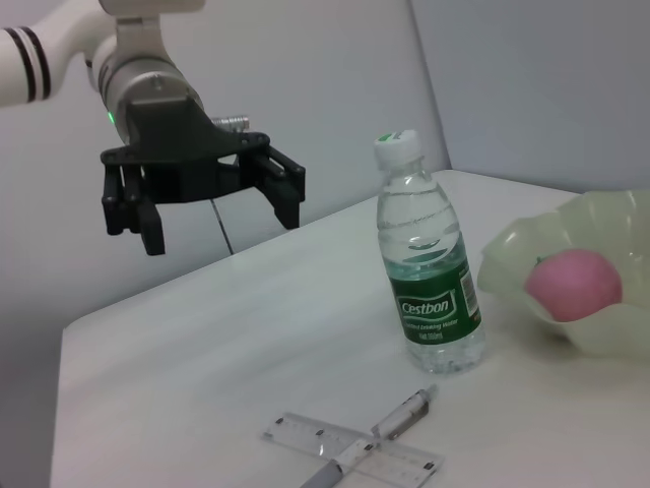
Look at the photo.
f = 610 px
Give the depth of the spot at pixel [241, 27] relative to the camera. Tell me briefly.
Looks like 0.823 meters.
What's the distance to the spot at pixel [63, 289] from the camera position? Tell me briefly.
I'd say 0.810 meters.
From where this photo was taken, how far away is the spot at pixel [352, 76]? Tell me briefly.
Roughly 0.890 meters.
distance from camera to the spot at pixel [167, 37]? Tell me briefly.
Close to 0.798 meters.
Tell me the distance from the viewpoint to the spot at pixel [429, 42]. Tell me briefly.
The spot at pixel [429, 42] sits about 0.881 meters away.
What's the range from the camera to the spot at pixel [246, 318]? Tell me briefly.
0.658 meters, roughly.
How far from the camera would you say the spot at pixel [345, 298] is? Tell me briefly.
Close to 0.632 meters.
